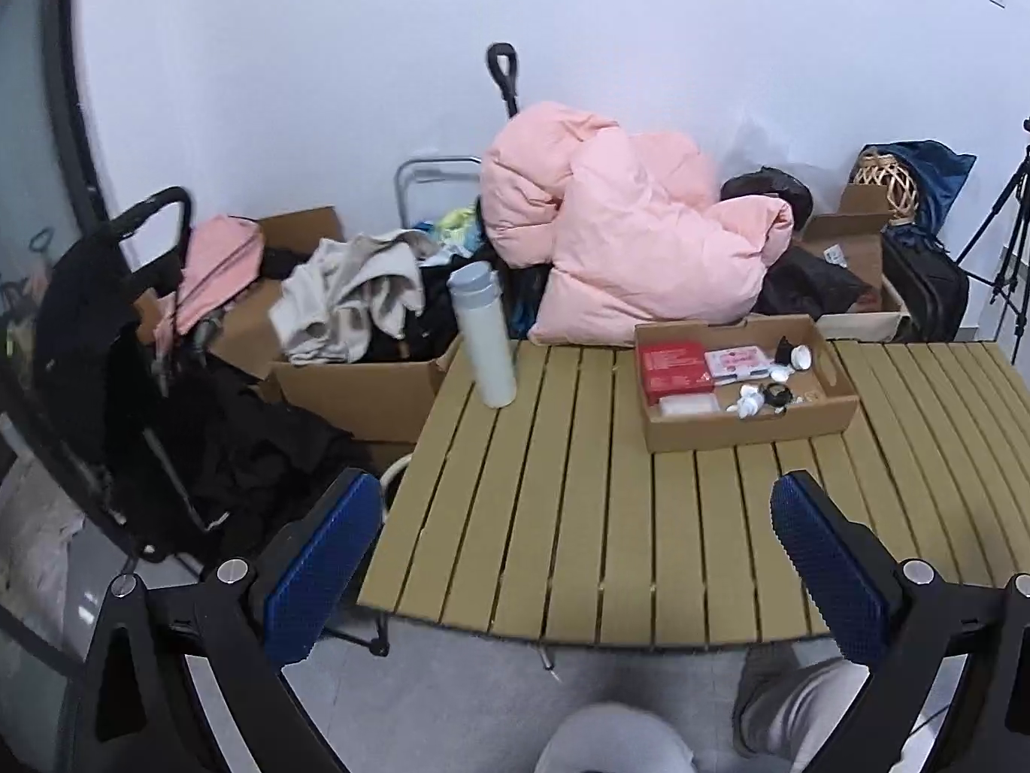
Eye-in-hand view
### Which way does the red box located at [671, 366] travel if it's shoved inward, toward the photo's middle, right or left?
left

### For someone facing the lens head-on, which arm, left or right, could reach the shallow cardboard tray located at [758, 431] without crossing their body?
left

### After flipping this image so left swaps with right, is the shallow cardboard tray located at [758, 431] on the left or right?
left

